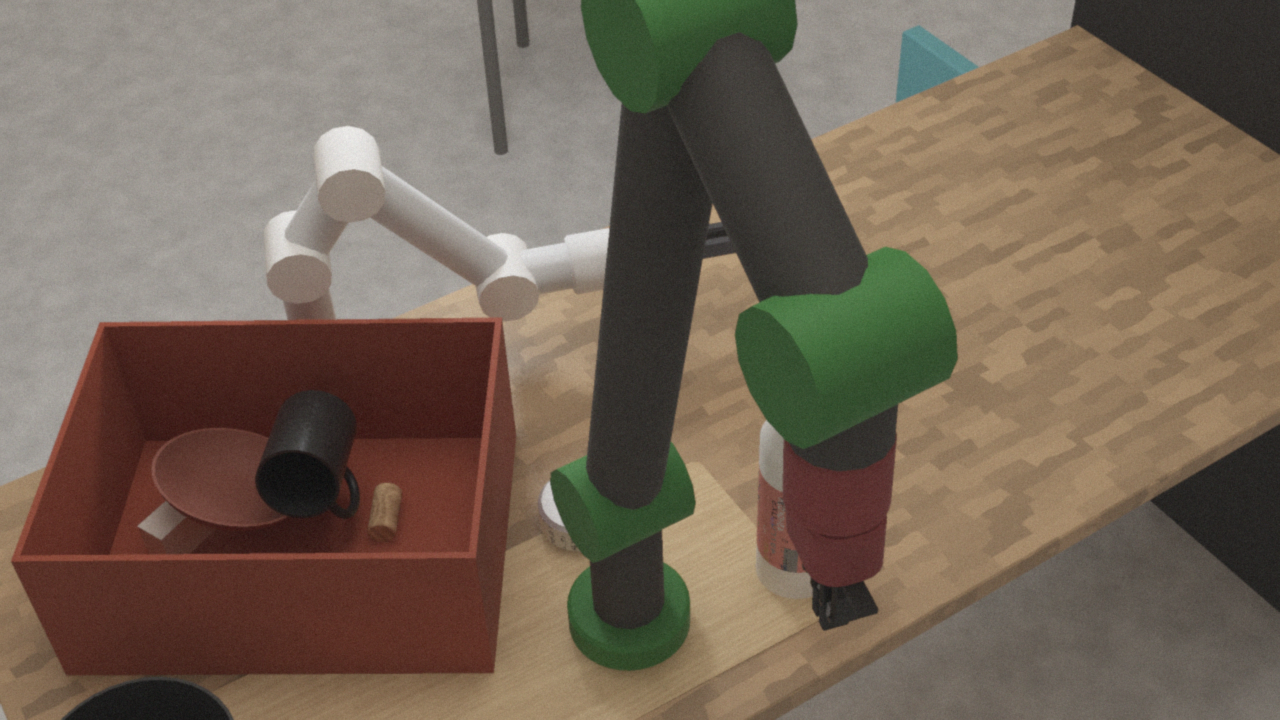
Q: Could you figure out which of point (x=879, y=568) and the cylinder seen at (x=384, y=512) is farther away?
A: The cylinder seen at (x=384, y=512).
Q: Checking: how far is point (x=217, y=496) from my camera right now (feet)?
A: Roughly 5.2 feet.
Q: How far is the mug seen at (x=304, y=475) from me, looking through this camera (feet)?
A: Roughly 5.2 feet.
